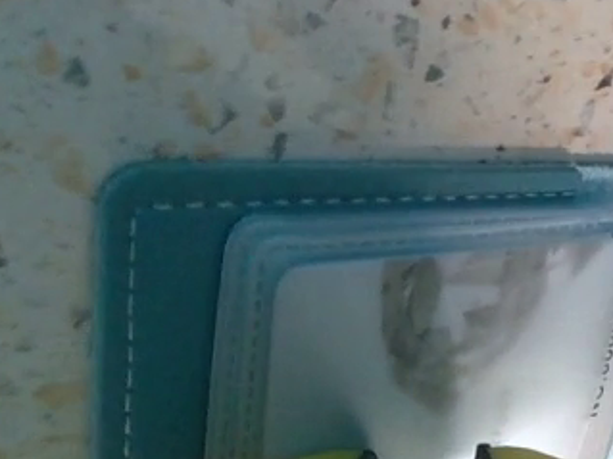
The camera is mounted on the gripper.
Prompt: Quick check: how far is point 431,4 from the pale credit card located at 450,325? Reply in plain English.
Response: Straight-line distance, point 431,4 to the pale credit card located at 450,325: 1.5 inches.

Prompt: i need the depth for the pale credit card located at 450,325
Answer in a sentence.
Response: From where the picture was taken, the pale credit card located at 450,325 is about 3.5 inches away.

Prompt: Estimate the true distance between point 143,298 and point 552,310. Answer in a sentence.
Response: Measured point to point, point 143,298 and point 552,310 are 2.0 inches apart.

Prompt: Guess how far point 191,223 is from the lens. Answer in a sentence.
Response: Point 191,223 sits 3.1 inches from the camera.

Prompt: How far is point 260,148 from where the picture was taken? Answer in a sentence.
Response: Looking through the camera, point 260,148 is about 3.1 inches away.

Prompt: How far is point 552,310 from me, looking through this camera? Answer in a sentence.
Response: Seen from the camera, point 552,310 lies at a depth of 3.8 inches.

Prompt: distance from camera to point 358,346? Answer in a sentence.
Response: Along the camera's viewing axis, point 358,346 is 3.4 inches out.

